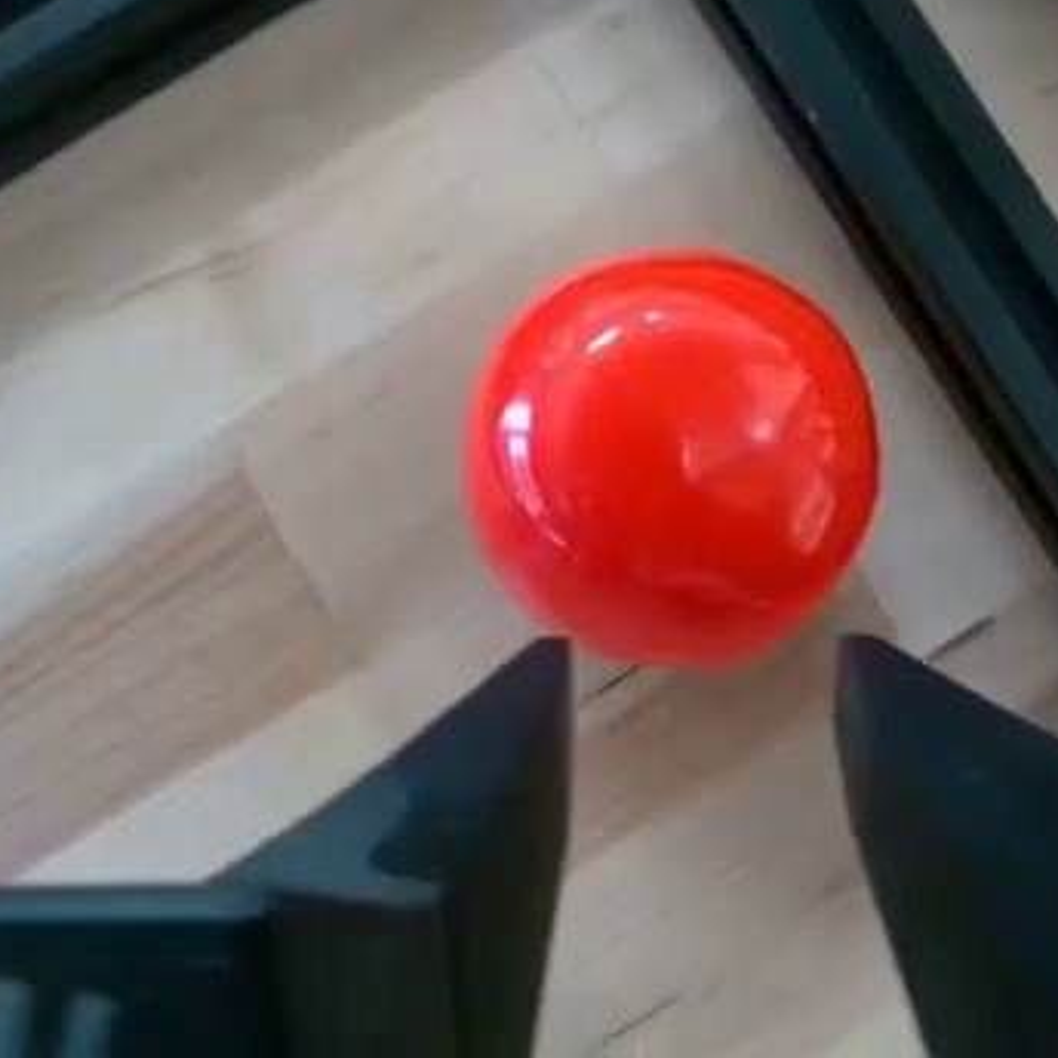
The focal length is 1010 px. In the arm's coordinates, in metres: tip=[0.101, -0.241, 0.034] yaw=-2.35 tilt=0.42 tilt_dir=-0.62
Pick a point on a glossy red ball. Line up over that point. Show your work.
Glossy red ball: pixel (672, 459)
Spot straight below the gripper: (711, 664)
Gap right in the picture ≈ -0.005 m
Gap up in the picture ≈ 0.025 m
Picture right, in the arm's axes = (cos(yaw), sin(yaw)) = (cos(-2.35), sin(-2.35)) = (-0.703, -0.711)
Picture up, in the arm's axes = (-sin(yaw), cos(yaw)) = (0.711, -0.703)
Move = gap right × picture right + gap up × picture up = -0.005 × (-0.703, -0.711) + 0.025 × (0.711, -0.703) = (0.021, -0.014) m
Goal = tip + move = (0.101, -0.241) + (0.021, -0.014) = (0.122, -0.255) m
Length of the move = √(0.021² + (-0.014)²) = 0.025 m
Lined up before the move (within 0.02 m)? 0.025 ≥ 0.02, so no
